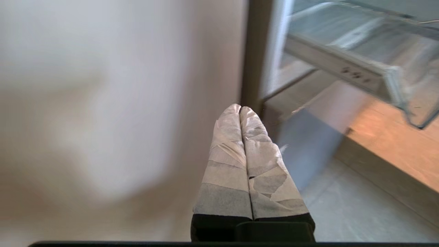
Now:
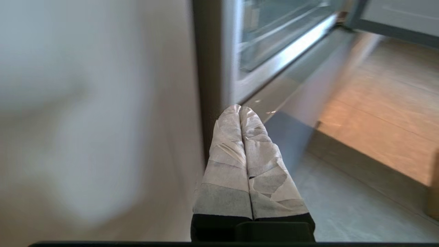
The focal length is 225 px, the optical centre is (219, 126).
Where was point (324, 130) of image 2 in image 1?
[354, 138]
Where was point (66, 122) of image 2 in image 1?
[142, 80]
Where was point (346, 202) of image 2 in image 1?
[371, 213]
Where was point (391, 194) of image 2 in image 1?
[423, 212]
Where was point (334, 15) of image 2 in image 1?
[379, 18]
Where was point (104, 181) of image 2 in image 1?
[157, 139]
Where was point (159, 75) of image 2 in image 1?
[215, 53]
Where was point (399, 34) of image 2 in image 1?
out of view
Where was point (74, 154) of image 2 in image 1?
[142, 109]
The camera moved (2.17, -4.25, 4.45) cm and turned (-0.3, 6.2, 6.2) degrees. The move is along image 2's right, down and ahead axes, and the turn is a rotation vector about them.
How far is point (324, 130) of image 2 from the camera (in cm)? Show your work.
Match in image 1: (354, 138)
Lens distortion: small
With the camera's turn undone = (354, 138) rotated by (0.3, -6.2, -6.2) degrees = (323, 124)
Shift in y = 124 − 130 = -6 px, too small to triangulate
Depth ≈ 152.7 cm
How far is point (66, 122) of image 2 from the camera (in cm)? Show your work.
Match in image 1: (142, 80)
Lens distortion: small
With the camera's turn undone = (142, 80) rotated by (0.3, -6.2, -6.2) degrees = (109, 87)
Shift in x = 109 − 66 = 43 px
Pixels from centre = 109 − 219 = -110 px
Depth = (focal length × move right − pixels from centre × move ahead) / shift = (225 × 2.17 − (-110) × 4.45) / 43 = (488.25 − (-489.5)) / 43 = 977.75 / 43 = 22.7 cm
